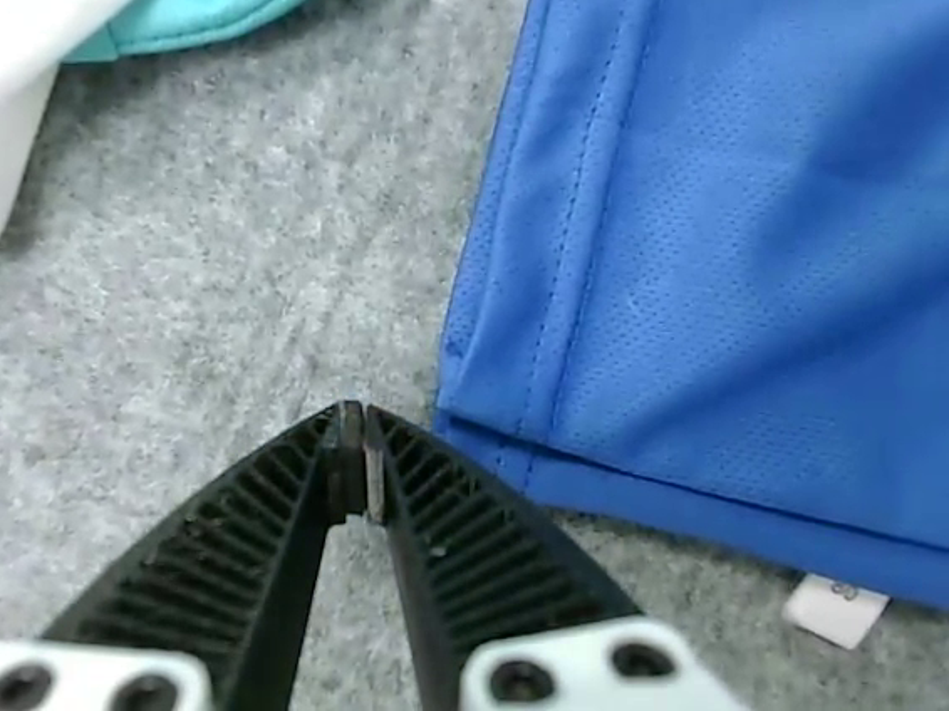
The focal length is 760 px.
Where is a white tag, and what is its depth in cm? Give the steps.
Location: (837, 609)
Opposite edges: (794, 588), (872, 625)
Apparent size = sqrt((872 - 794)^2 + (625 - 588)^2) = 86 px
Physical size: about 1.5 cm
Distance from the camera = focal length * physical size / apparent size = 760 * 1.5 / 86 = 13.3 cm
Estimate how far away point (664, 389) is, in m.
0.13
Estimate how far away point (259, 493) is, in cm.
10.7
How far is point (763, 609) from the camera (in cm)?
13.6
